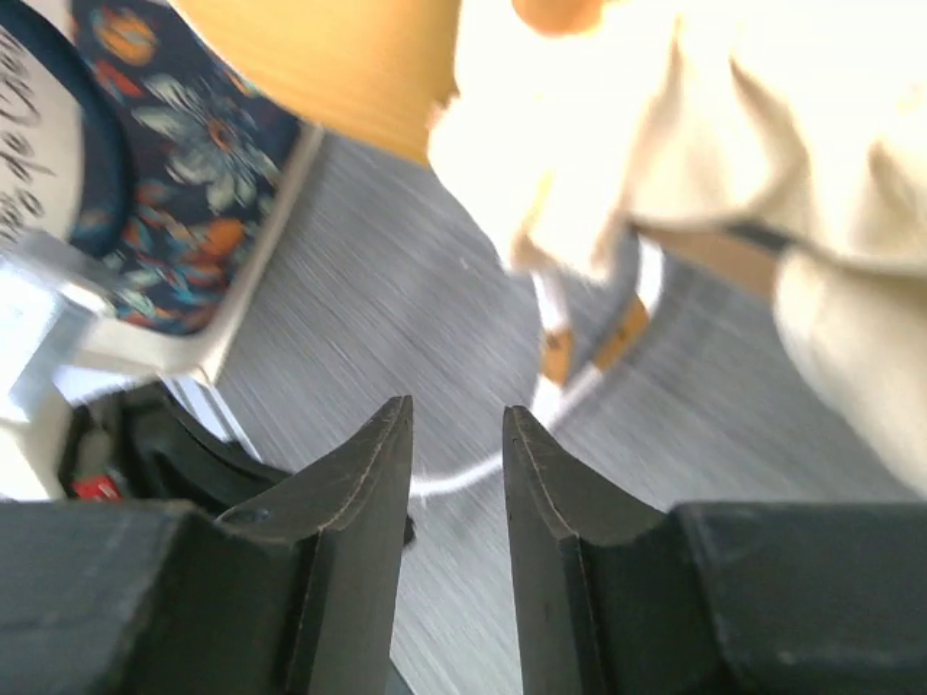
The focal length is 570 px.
The z-distance from the camera to the strap @ 23,25 is 242 mm.
To bring the tool in line with the strap @ 23,25, nudge it left.
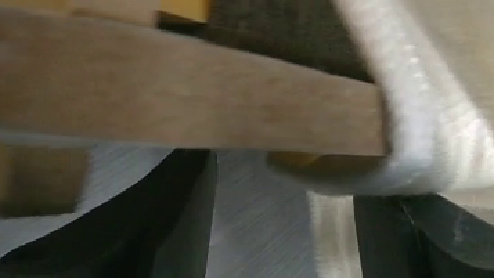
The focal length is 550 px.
The z-distance from the camera to the grey fabric @ 273,10 is 97 mm.
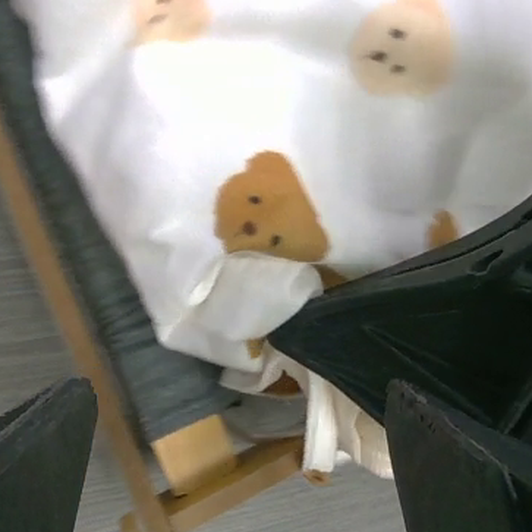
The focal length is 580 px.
The z-distance from the camera to the grey fabric @ 170,389 is 250 mm.
